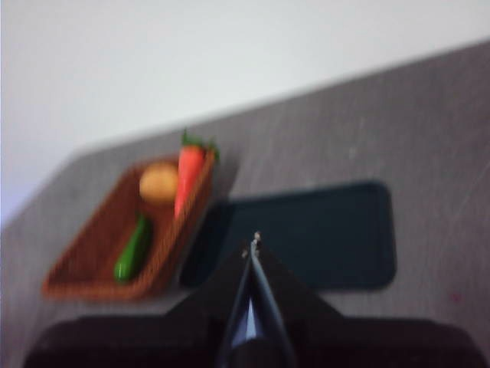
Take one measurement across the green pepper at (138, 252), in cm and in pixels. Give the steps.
Physical size ≈ 3.2 cm
Endpoints: (126, 246), (146, 256)
Size in pixels = sqrt((146 - 126)^2 + (256 - 246)^2) = 22 px
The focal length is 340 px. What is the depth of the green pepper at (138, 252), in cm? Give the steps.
Depth = focal length * physical size / size in pixels = 340 * 3.2 / 22 = 49.5 cm
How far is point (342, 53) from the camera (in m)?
0.686
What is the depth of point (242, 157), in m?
0.636
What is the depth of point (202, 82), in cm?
78.6
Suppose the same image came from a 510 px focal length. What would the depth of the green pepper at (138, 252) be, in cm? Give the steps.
Depth = focal length * physical size / size in pixels = 510 * 3.2 / 22 = 74.2 cm
